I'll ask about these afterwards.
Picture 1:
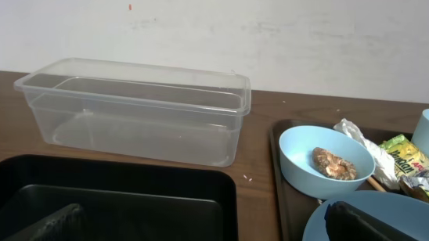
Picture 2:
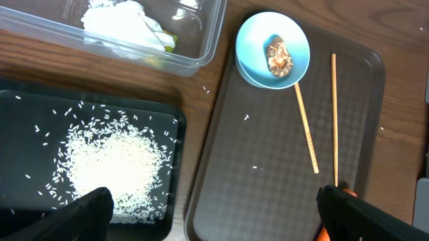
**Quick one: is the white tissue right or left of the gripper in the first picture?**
right

